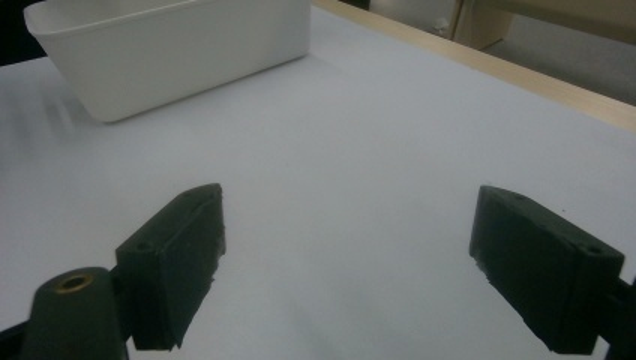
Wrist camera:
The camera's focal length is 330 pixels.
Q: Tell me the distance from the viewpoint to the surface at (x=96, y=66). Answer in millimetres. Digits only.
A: 290
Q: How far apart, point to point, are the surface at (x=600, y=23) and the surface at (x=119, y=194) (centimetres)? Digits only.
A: 172.8
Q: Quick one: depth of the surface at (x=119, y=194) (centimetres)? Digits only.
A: 26.2
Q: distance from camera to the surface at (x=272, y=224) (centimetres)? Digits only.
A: 23.8
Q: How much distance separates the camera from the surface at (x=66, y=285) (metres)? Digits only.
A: 0.062
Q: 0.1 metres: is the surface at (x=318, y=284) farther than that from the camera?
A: yes
